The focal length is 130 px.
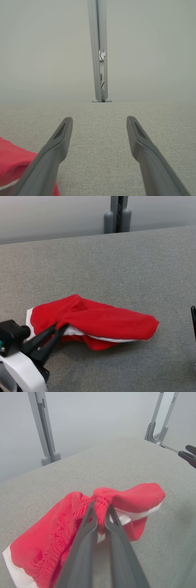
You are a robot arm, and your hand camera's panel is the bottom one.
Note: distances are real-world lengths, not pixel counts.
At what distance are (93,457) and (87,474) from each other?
11.5cm

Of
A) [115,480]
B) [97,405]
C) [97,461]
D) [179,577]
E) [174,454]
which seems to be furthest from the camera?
[97,405]

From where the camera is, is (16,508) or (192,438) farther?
(192,438)

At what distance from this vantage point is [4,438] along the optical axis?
0.576 m

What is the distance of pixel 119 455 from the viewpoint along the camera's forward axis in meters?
0.530

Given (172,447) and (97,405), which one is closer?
(97,405)

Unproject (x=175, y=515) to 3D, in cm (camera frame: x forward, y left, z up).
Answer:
(34.0, -20.5, -6.7)

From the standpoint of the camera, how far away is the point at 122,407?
922 millimetres

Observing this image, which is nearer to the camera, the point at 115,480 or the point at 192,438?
the point at 115,480

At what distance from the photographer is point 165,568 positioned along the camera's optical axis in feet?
0.833

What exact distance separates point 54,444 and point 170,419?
984mm

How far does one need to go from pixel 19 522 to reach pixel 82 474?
8.79 inches

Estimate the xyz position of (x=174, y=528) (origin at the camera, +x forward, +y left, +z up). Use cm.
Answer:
(31.5, -18.8, -9.5)

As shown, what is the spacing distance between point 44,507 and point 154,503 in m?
0.270

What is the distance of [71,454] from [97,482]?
530 mm

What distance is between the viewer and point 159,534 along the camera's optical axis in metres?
0.301

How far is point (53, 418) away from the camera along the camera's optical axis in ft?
2.212

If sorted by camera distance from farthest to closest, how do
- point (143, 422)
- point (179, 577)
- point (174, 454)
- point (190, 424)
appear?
point (143, 422) > point (190, 424) > point (174, 454) > point (179, 577)

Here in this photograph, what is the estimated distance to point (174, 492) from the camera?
0.394 meters

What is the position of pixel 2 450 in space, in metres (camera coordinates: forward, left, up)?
(0.597, 0.415, 0.173)

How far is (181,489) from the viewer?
40.6 cm

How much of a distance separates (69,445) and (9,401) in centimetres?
35.5

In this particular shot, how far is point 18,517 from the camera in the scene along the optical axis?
12.30 inches
